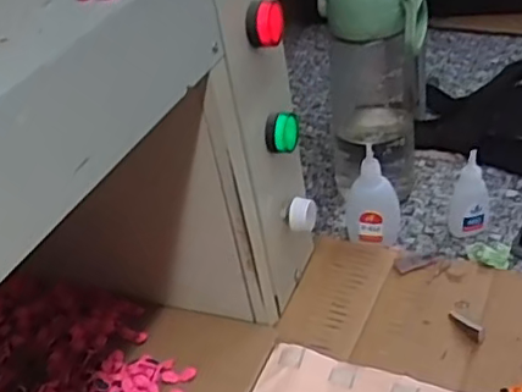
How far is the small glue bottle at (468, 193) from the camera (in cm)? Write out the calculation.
Edge pixels: (471, 150), (470, 236)
Physical size: about 7.1 cm
Apparent size = sqrt((471 - 470)^2 + (236 - 150)^2) = 86 px
Focal length: about 710 px
Distance from the camera = focal length * physical size / apparent size = 710 * 7.1 / 86 = 58.6 cm
